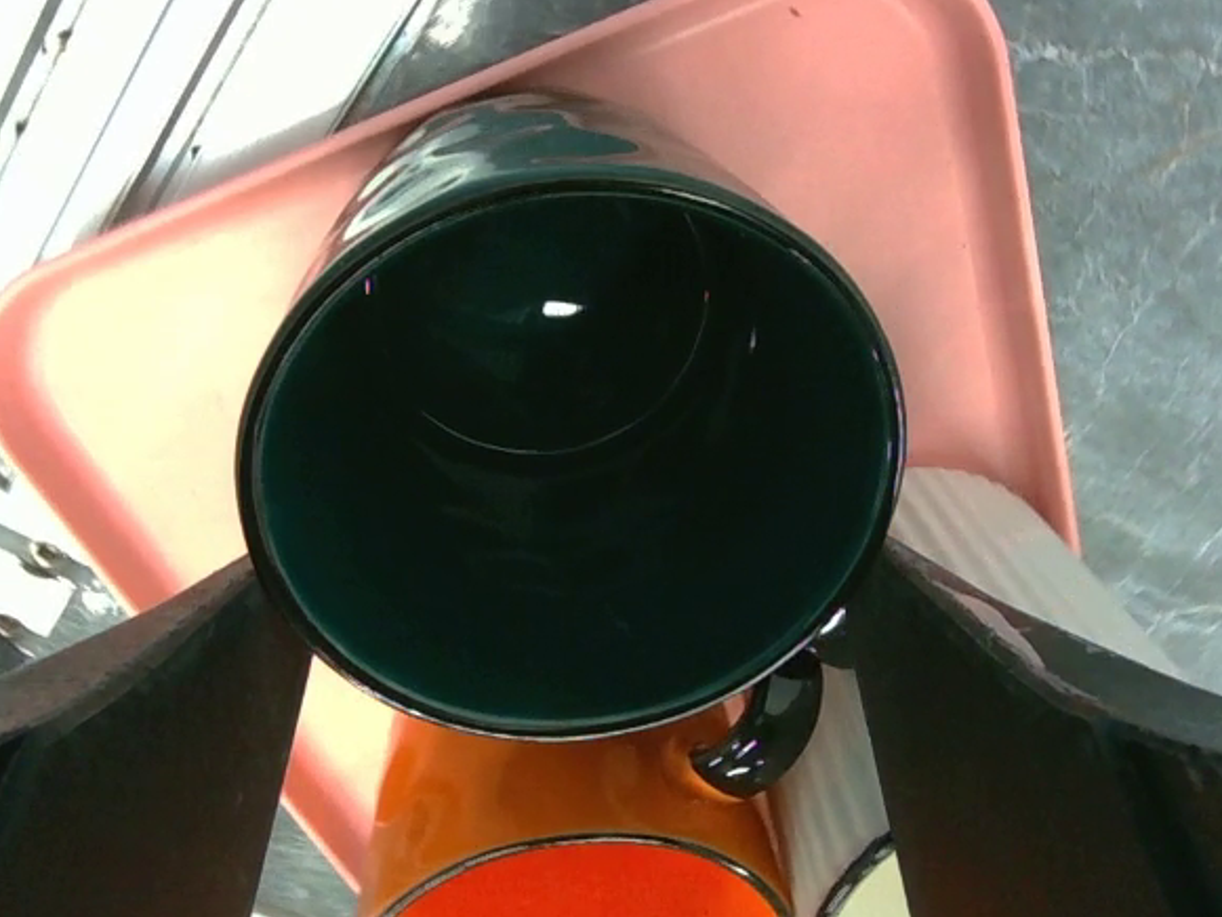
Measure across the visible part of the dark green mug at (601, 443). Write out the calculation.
True size ≈ 8.2 cm
Edge pixels: (284, 324), (878, 548)
Size in the image = sqrt((878 - 284)^2 + (548 - 324)^2) = 635 px
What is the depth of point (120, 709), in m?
0.084
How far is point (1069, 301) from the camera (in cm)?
20.9
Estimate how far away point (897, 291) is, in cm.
20.1
